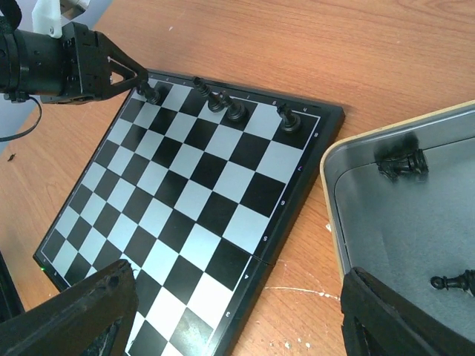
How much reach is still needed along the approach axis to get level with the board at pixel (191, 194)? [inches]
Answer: 6.6 inches
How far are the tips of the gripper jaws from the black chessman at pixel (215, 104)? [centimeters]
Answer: 22.5 centimeters
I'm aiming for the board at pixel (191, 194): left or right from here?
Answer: left
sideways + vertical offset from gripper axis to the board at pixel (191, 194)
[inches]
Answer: 1.9 inches to the left and 2.8 inches down
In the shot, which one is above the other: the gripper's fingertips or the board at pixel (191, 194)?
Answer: the board at pixel (191, 194)
